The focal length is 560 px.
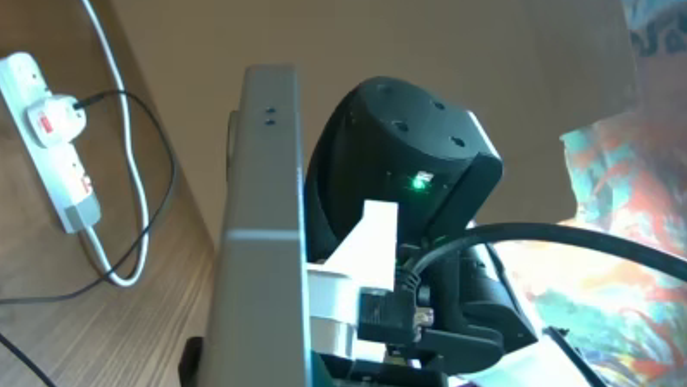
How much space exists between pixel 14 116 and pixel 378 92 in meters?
0.479

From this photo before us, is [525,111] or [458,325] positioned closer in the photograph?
[458,325]

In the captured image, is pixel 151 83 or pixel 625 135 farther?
pixel 625 135

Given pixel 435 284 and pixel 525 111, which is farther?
pixel 525 111

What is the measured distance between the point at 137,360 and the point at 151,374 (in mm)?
31

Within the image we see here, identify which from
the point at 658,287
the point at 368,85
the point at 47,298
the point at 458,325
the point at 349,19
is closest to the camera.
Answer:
the point at 368,85

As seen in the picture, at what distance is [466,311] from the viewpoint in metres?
0.282

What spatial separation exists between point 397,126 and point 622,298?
114.45 inches

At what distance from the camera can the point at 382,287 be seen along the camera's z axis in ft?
0.530

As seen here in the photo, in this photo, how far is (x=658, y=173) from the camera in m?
2.572

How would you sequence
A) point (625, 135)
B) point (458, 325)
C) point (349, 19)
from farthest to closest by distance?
point (625, 135) → point (349, 19) → point (458, 325)

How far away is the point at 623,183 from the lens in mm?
2586

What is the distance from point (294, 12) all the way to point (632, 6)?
195.7 centimetres

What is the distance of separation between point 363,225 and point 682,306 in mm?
3093

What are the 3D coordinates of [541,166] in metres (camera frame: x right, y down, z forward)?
(0.329, -0.046, 0.990)

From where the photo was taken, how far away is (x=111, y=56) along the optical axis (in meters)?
0.837

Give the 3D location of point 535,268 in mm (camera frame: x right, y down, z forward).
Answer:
(887, 349, 2758)

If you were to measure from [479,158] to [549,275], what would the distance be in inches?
106.83

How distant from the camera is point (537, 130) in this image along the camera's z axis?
0.971 metres

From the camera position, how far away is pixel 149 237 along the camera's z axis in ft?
2.586

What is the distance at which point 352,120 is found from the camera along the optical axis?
233 mm

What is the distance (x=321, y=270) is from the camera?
0.162 m

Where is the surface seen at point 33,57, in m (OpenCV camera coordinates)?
(-0.369, -0.162, 0.621)
